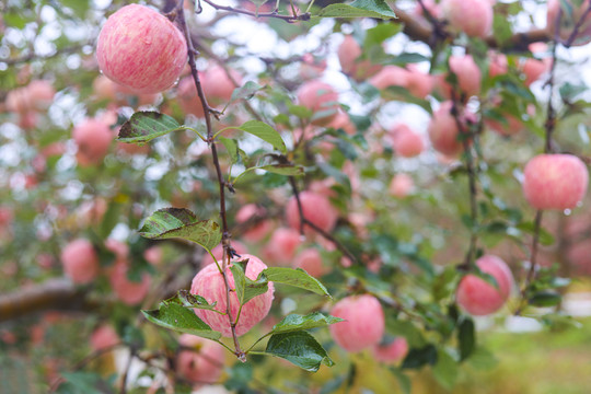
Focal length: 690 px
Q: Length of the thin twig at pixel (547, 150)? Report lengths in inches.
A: About 16.3 in
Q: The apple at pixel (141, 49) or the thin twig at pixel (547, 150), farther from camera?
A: The thin twig
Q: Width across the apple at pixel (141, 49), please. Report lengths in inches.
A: About 3.2 in
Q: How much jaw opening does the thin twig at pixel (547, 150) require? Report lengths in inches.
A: About 0.2 in
